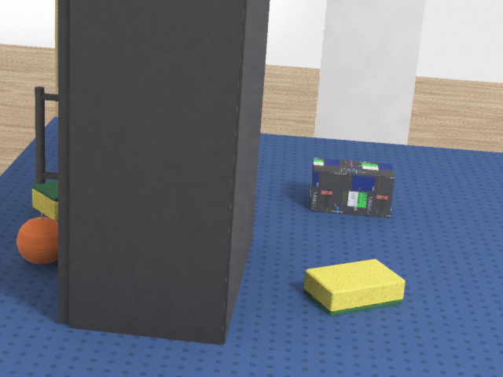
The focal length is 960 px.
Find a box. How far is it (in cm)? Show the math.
Position in the image: (351, 188)
Edges: (311, 184), (392, 191)
Apparent span = √((392 − 311)² + (191 − 184)²) = 81 px
Physical span ≈ 13.1 cm
Depth = focal length × physical span ÷ apparent span = 960 × 13.1 ÷ 81 = 155.3 cm
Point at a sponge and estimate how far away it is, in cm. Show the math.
Position in the image: (354, 287)
Edges: (306, 294), (403, 280)
Apparent span = √((403 − 306)² + (294 − 280)²) = 98 px
Physical span ≈ 12.9 cm
Depth = focal length × physical span ÷ apparent span = 960 × 12.9 ÷ 98 = 126.4 cm
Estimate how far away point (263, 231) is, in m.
1.475
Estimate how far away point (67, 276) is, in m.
1.132
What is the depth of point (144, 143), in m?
1.061
